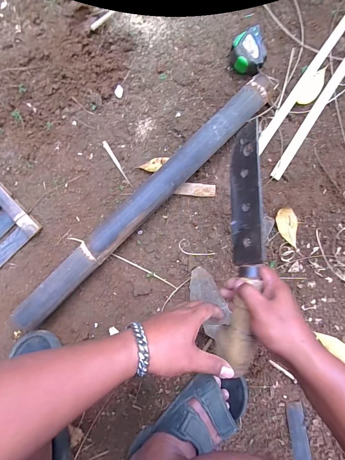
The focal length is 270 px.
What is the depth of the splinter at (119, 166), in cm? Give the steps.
Opposite edges: (103, 141), (129, 186)
Physical size ≈ 10.9 cm
Size in the image = sqrt((129 - 103)^2 + (186 - 141)^2) = 52 px
Distance from the camera = focal length * physical size / size in the image = 270 * 10.9 / 52 = 56.6 cm
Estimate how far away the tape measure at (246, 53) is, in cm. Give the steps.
Opposite edges: (251, 26), (251, 75)
Physical size ≈ 9.9 cm
Size in the image = 75 - 26 = 49 px
Distance from the camera = focal length * physical size / size in the image = 270 * 9.9 / 49 = 54.6 cm
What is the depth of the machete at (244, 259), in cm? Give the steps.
Opposite edges: (254, 118), (235, 376)
Physical size ≈ 38.6 cm
Size in the image = sqrt((254 - 235)^2 + (376 - 118)^2) = 259 px
Distance from the camera = focal length * physical size / size in the image = 270 * 38.6 / 259 = 40.2 cm
